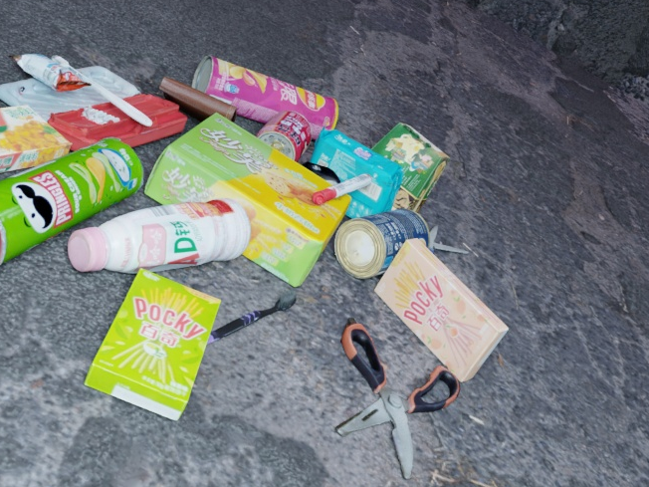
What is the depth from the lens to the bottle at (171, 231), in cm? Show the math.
Opposite edges: (67, 249), (251, 226)
Real size across the line of sight ≈ 18.7 cm
Size in the image = √((251 − 67)² + (249 − 226)²) = 185 px
Focal length ≈ 910 px
Distance = focal length × real size / size in the image = 910 × 18.7 / 185 = 92.0 cm
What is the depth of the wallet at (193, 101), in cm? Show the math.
Opposite edges: (159, 86), (233, 118)
Real size across the line of sight ≈ 10.5 cm
Size in the image = √((233 − 159)² + (118 − 86)²) = 81 px
Distance = focal length × real size / size in the image = 910 × 10.5 / 81 = 118.0 cm
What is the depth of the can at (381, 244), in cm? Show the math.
Opposite edges: (334, 252), (428, 232)
Real size across the line of sight ≈ 12.1 cm
Size in the image = √((428 − 334)² + (252 − 232)²) = 96 px
Distance = focal length × real size / size in the image = 910 × 12.1 / 96 = 114.7 cm
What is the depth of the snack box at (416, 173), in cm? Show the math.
Opposite edges: (372, 147), (429, 194)
Real size across the line of sight ≈ 10.5 cm
Size in the image = √((429 − 372)² + (194 − 147)²) = 74 px
Distance = focal length × real size / size in the image = 910 × 10.5 / 74 = 129.1 cm
